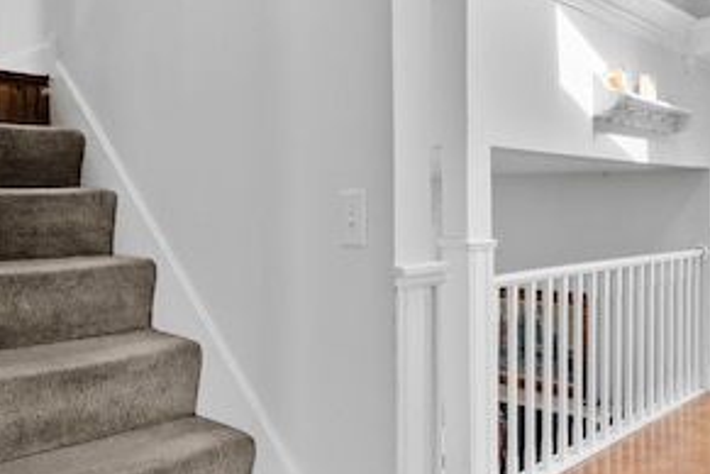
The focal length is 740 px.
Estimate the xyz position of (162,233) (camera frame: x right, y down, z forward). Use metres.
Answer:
(-0.54, -0.02, 2.24)

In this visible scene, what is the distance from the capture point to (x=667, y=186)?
469 cm

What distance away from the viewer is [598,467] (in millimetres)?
3312

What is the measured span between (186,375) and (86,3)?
4.45ft

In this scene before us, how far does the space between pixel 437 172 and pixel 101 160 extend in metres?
1.16

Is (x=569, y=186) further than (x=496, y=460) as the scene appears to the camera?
Yes

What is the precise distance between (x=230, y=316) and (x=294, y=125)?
539 millimetres

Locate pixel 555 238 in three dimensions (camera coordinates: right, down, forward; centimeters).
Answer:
(142, 1, 512)

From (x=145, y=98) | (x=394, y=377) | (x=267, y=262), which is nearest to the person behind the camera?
(x=394, y=377)

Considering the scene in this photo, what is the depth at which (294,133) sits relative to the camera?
1783mm

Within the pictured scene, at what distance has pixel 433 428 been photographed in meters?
1.63

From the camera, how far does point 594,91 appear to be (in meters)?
3.45

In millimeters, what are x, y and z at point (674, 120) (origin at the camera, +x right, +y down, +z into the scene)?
(1818, -659, 4011)

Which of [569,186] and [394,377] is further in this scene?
[569,186]

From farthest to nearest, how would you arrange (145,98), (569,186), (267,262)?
(569,186), (145,98), (267,262)

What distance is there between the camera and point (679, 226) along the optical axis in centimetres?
463

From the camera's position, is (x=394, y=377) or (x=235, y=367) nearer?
(x=394, y=377)

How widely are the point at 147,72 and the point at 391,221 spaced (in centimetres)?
111

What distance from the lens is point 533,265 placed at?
207 inches

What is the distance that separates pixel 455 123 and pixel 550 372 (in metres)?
1.22

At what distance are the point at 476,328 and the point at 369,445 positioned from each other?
4.36 ft

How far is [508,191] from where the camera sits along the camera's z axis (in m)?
5.23

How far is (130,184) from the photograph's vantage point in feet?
7.80
